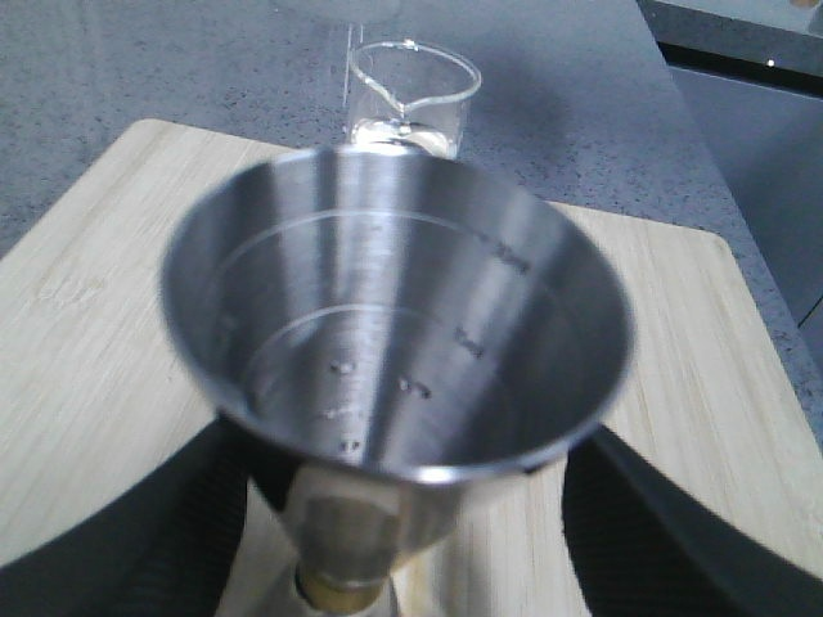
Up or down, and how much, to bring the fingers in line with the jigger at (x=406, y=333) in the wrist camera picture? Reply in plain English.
From the hand camera's perspective, the jigger at (x=406, y=333) is offset from the gripper centerline by 2.5 centimeters up.
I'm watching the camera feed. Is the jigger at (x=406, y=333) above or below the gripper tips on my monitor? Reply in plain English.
The jigger at (x=406, y=333) appears above the gripper tips in the shot.
